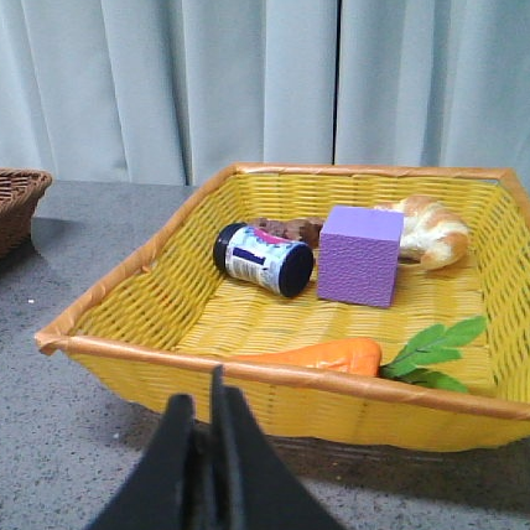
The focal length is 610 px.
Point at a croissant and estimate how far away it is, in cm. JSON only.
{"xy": [431, 230], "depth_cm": 52.4}
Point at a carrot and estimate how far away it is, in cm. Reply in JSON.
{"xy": [317, 356], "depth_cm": 36.6}
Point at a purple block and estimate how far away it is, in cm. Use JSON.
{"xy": [359, 256], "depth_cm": 47.5}
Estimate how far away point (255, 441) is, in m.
0.09
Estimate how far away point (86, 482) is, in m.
0.35
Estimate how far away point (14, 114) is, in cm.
88.0
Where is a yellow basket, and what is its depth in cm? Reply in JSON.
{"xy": [299, 385], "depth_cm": 29.8}
